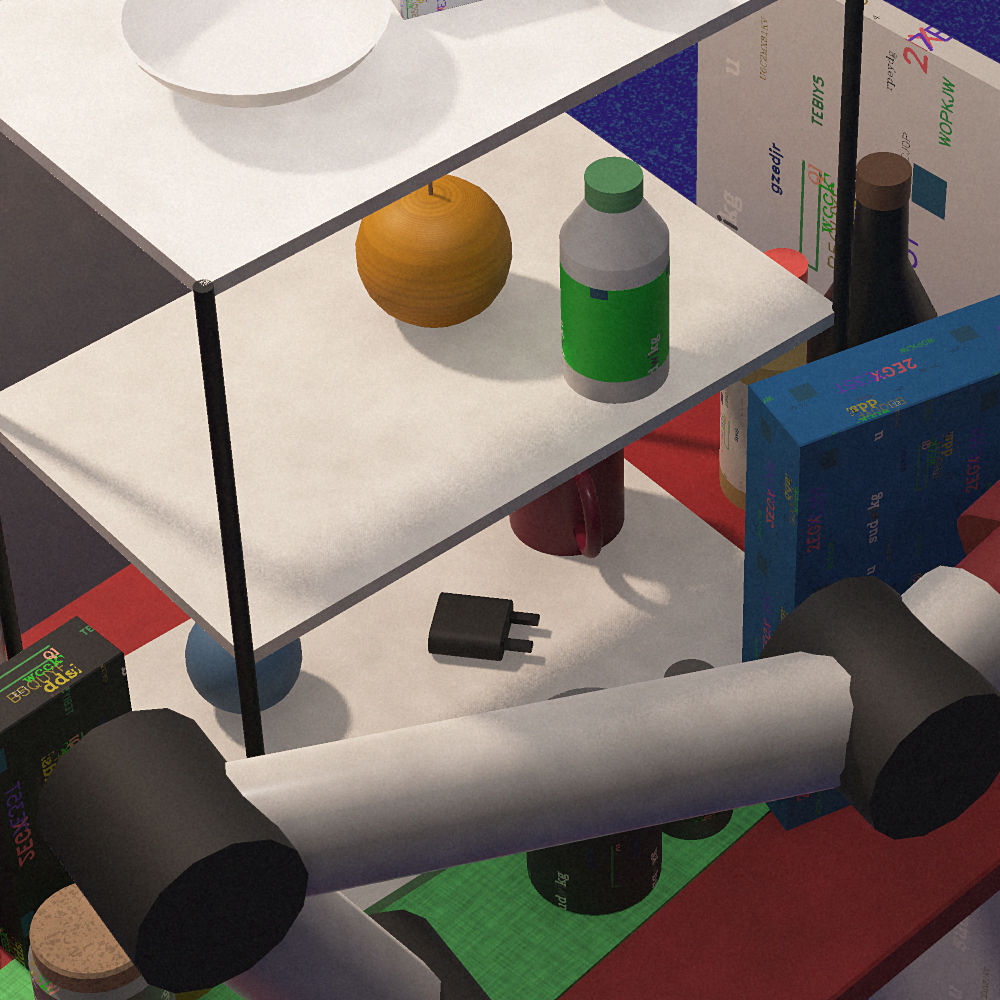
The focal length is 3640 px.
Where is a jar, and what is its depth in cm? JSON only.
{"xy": [81, 955], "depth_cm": 181.0}
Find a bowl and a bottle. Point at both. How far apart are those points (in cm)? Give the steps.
Bowl: pixel (249, 45), depth ≈ 174.7 cm
Bottle: pixel (615, 288), depth ≈ 185.8 cm
Difference in the image plane ≈ 21.1 cm
Depth difference = 185.8 − 174.7 = 11.1 cm
Distance = √(difference in the image plane² + depth difference²) = √(21.1² + 11.1²) = 23.8 cm
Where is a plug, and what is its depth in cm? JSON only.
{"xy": [477, 627], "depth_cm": 210.4}
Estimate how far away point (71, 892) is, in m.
1.840
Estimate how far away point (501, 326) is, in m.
1.961
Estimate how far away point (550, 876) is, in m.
1.963
